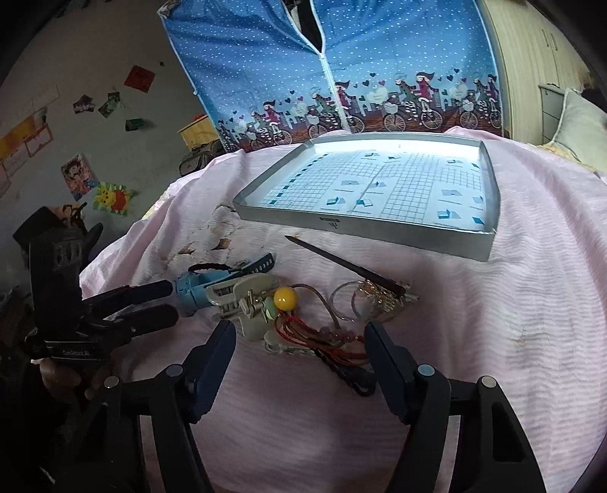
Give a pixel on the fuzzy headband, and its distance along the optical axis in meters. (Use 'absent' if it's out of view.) absent
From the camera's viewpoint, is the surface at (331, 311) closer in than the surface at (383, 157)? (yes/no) Yes.
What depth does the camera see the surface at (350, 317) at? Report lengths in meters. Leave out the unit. 0.169
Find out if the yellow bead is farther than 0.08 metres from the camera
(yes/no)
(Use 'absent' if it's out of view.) Yes.
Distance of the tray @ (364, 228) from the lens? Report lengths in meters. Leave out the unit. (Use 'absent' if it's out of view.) 0.216
